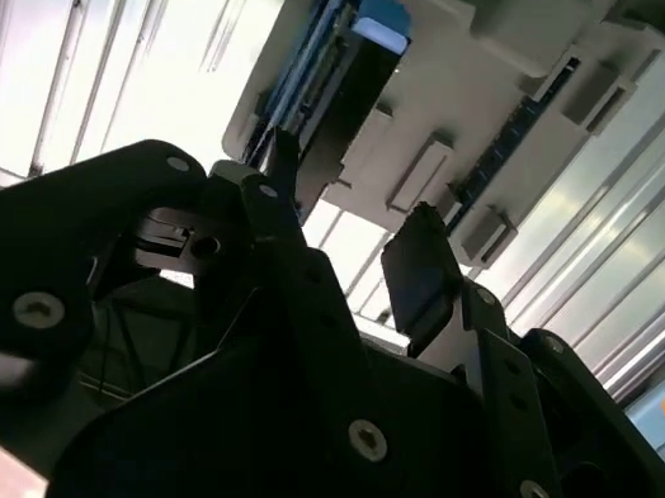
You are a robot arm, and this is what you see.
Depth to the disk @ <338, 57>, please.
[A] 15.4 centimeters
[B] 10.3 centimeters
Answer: A
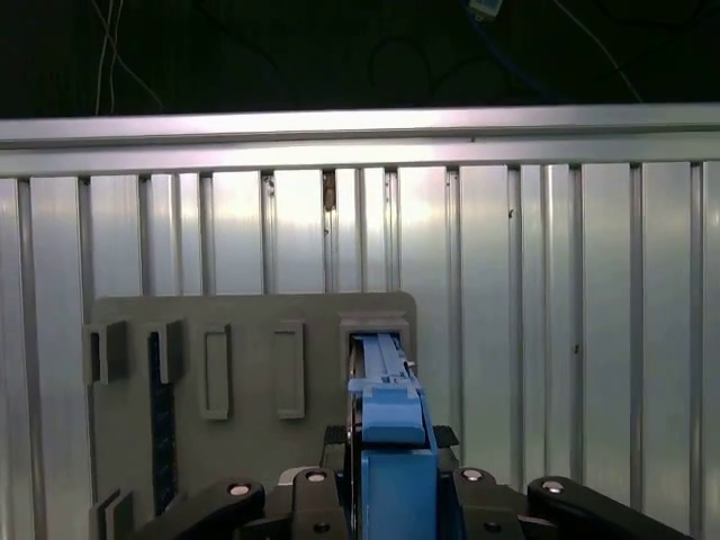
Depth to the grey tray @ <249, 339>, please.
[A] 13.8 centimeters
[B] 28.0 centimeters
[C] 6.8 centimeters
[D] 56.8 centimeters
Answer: B
